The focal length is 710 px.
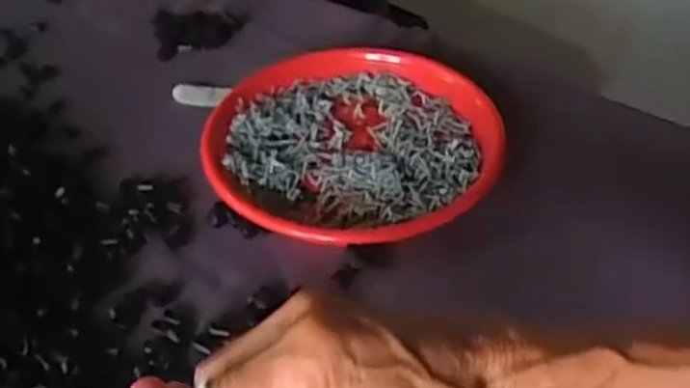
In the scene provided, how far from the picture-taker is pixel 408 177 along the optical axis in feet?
1.821

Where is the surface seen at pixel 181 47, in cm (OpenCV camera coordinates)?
(-16.7, -14.9, 72.4)

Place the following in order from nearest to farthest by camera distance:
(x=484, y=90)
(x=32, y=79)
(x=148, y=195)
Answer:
(x=148, y=195) → (x=484, y=90) → (x=32, y=79)

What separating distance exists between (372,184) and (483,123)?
0.367 feet

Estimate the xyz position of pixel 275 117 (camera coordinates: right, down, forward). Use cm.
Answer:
(-6.0, -6.6, 61.4)

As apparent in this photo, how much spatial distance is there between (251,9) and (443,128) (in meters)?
0.271

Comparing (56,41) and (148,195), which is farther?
(56,41)

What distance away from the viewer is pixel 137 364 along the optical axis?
17.44 inches

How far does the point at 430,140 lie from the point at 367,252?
0.447ft

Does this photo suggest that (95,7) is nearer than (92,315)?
No

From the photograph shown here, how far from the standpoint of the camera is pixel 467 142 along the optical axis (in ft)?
1.934

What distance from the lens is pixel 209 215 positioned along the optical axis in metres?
0.548

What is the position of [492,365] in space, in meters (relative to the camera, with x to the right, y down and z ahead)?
(0.054, 0.062, 0.258)

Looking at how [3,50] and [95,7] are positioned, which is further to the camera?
[95,7]

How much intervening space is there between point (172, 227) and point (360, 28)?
328 millimetres

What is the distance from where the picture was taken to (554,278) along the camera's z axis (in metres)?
0.584

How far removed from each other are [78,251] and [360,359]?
34.1 centimetres

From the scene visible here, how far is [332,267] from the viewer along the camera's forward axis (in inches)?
19.70

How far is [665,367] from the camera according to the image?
275 millimetres

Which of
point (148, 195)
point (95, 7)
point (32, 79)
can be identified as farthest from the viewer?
point (95, 7)

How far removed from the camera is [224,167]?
0.557m

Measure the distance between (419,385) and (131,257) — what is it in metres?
0.331

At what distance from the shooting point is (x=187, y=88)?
66.0cm
